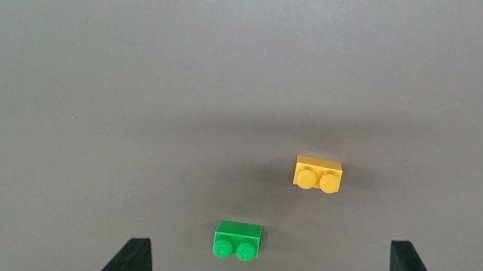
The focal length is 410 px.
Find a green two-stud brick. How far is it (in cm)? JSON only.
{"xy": [236, 238], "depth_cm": 55.4}
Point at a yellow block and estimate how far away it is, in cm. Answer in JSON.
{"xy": [314, 172], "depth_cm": 53.8}
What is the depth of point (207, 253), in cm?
60.0
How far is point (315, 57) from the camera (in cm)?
55.5
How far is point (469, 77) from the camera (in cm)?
55.8
